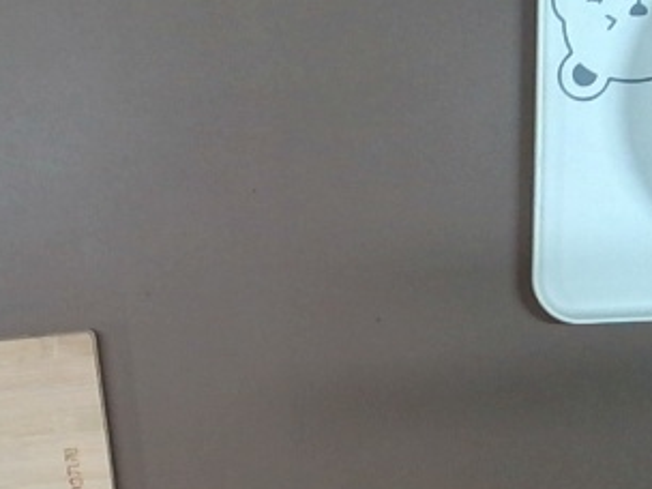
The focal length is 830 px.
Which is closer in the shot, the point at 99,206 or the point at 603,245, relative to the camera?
the point at 99,206

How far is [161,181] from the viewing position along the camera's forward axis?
1.922ft

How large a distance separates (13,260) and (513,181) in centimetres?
35.9

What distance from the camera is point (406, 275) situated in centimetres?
61.1

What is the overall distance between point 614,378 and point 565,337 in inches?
1.88

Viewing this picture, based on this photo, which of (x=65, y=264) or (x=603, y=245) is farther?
(x=603, y=245)

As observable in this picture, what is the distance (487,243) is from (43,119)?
325 millimetres

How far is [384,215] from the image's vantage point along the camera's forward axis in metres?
0.607

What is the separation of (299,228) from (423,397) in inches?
6.07

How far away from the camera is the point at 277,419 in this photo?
1.991 ft

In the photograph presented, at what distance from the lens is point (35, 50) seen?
22.41 inches

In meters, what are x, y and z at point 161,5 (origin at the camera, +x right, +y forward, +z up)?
(-0.114, 0.578, 0.163)

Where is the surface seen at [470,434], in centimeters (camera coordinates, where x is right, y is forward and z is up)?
(10.5, 62.4, -14.0)

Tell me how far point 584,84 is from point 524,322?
168 mm

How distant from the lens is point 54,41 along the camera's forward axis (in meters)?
0.570

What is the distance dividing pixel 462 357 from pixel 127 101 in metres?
0.301

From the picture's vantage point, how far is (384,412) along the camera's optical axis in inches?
24.25

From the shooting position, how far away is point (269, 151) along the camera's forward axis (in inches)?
23.38

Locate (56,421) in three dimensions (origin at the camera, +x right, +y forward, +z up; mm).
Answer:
(-194, 573, -127)

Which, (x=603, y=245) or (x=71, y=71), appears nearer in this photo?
(x=71, y=71)

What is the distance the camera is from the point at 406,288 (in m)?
0.612
